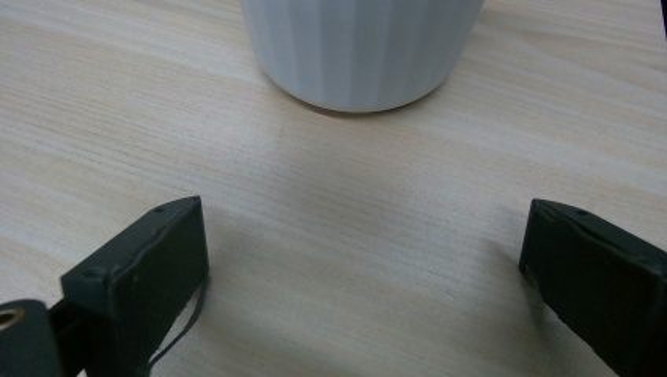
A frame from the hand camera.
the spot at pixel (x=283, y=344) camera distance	107 millimeters.
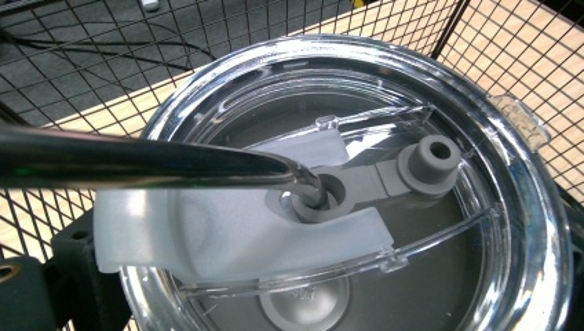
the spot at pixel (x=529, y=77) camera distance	339 millimeters.
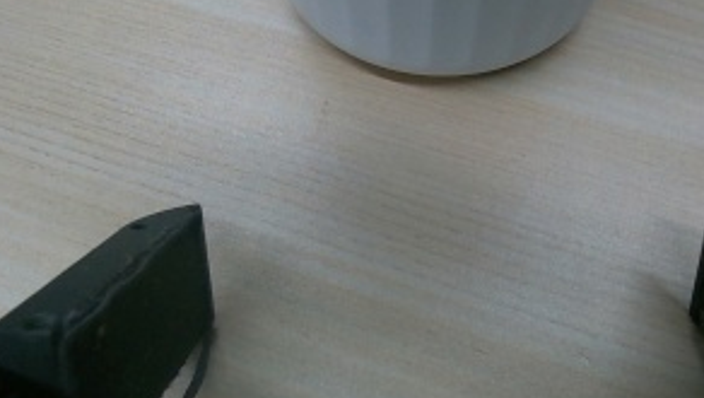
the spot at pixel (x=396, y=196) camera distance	132 millimeters.
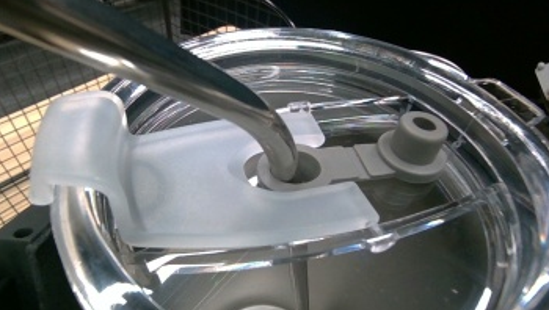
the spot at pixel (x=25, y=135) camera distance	383 millimeters.
